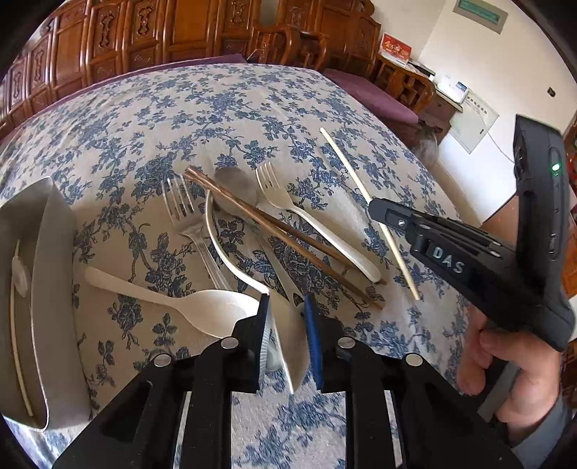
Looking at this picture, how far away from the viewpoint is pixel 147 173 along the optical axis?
19.2 cm

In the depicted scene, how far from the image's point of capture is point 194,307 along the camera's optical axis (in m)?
0.143

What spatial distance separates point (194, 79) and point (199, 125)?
228 millimetres

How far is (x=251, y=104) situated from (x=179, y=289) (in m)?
0.313

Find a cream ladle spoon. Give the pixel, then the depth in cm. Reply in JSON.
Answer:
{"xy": [289, 339], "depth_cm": 13.7}

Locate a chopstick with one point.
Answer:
[14,343]

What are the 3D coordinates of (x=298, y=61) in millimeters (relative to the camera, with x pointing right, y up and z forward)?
(40, 738, 665)

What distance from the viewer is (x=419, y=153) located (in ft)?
4.328

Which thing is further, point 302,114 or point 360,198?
point 302,114

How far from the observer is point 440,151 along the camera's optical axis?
133.3 centimetres

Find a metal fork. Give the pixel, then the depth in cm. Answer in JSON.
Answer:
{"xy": [188, 220], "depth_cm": 17.8}

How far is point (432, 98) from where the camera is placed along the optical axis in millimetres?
785

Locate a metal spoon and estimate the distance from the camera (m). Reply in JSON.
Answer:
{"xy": [234, 188], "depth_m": 0.202}

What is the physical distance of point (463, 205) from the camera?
1242 mm

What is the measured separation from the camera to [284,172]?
235 mm

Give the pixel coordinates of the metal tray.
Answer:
(54, 289)

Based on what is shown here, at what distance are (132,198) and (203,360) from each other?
0.186m

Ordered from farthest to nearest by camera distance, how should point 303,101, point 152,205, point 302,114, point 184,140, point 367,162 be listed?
point 303,101 → point 302,114 → point 367,162 → point 184,140 → point 152,205

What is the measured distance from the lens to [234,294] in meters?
0.147

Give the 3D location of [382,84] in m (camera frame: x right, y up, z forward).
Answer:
(0.596, 1.018, 1.040)

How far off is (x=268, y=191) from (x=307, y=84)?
0.402 metres

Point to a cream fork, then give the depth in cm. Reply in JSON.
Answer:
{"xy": [307, 220], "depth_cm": 20.4}
